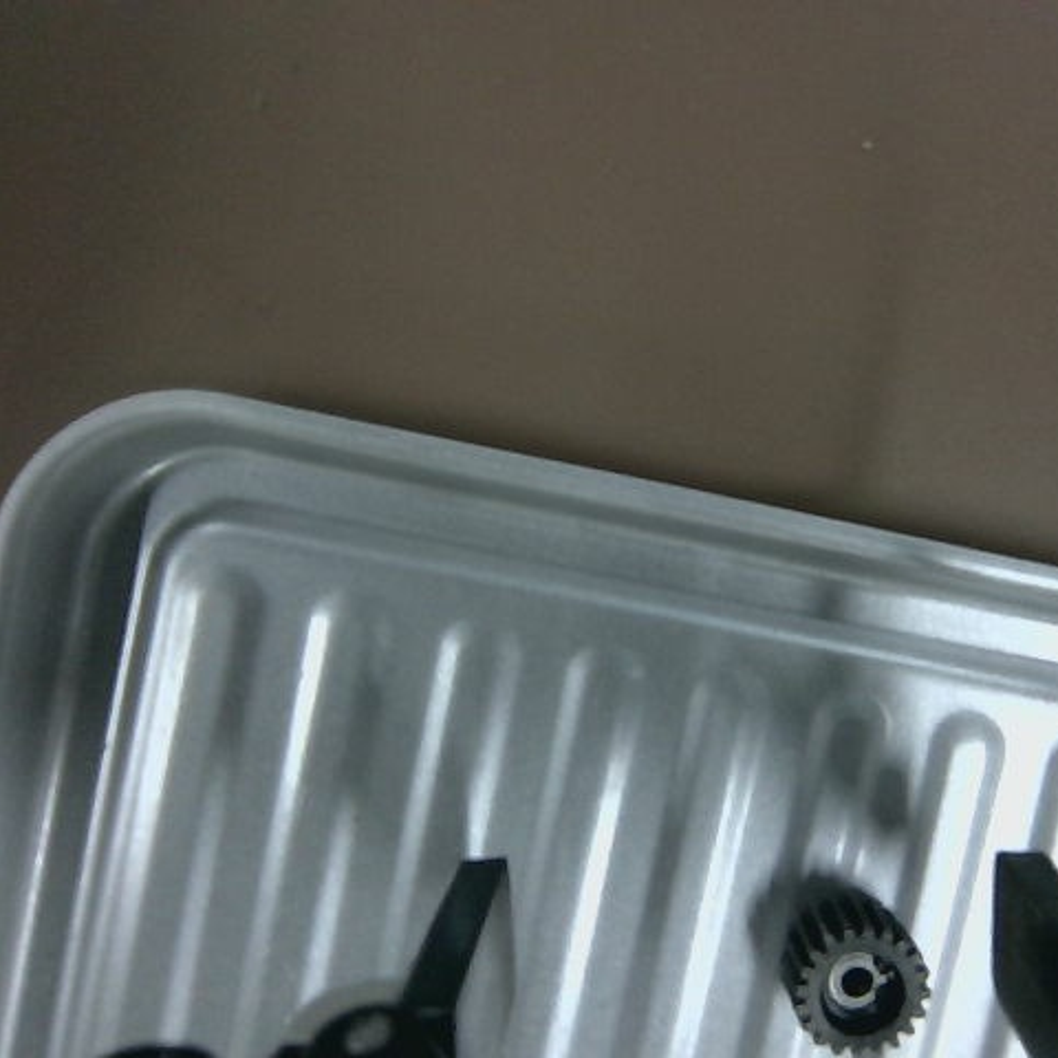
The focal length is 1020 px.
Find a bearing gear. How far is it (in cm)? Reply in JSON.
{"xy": [856, 970], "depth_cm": 16.0}
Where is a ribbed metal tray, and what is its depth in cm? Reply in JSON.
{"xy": [303, 660], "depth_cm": 16.2}
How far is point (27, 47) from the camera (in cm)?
15.7
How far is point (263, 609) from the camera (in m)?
0.162
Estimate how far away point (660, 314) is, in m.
0.164
